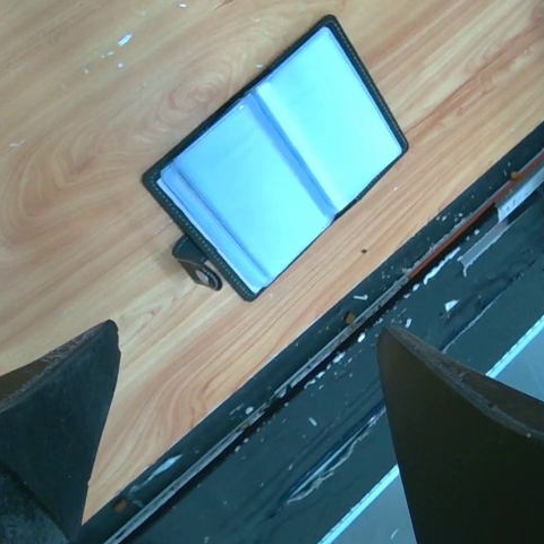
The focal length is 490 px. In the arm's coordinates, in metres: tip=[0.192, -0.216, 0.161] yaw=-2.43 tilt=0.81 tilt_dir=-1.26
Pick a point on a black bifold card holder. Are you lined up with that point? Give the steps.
Black bifold card holder: at (285, 158)
Where the gripper would land if lowered straight down: (151, 265)
Offset right in the picture: about 0.081 m
Offset up in the picture: about 0.065 m
Picture right, in the arm's axes = (cos(yaw), sin(yaw)) = (cos(-2.43), sin(-2.43)) = (-0.757, -0.653)
Picture up, in the arm's axes = (-sin(yaw), cos(yaw)) = (0.653, -0.757)
Move = offset right * picture right + offset up * picture up = 0.081 * (-0.757, -0.653) + 0.065 * (0.653, -0.757) = (-0.019, -0.102) m
Target = tip + move = (0.192, -0.216) + (-0.019, -0.102) = (0.173, -0.318) m
Length of the move = sqrt((-0.019)^2 + (-0.102)^2) = 0.104 m
Lined up (within 0.02 m)? 0.104 >= 0.02, so no
